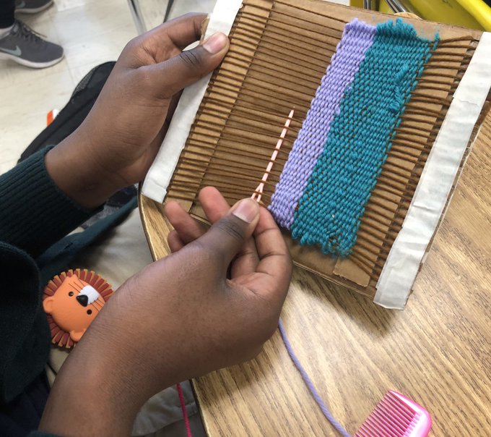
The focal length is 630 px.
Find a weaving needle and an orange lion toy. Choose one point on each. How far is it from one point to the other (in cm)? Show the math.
Weaving needle: pixel (272, 159), depth ≈ 45.1 cm
Orange lion toy: pixel (74, 304), depth ≈ 51.6 cm
Offset in the image plane ≈ 19.4 cm
Depth offset = 51.6 - 45.1 = 6.5 cm
Distance = √(offset in the image plane² + depth offset²) = √(19.4² + 6.5²) = 20.5 cm
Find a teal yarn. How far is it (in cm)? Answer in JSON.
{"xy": [360, 140], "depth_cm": 43.0}
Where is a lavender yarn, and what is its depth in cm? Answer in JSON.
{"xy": [320, 119], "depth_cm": 44.3}
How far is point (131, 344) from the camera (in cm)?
39.5
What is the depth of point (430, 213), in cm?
41.4
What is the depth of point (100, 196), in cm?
51.6
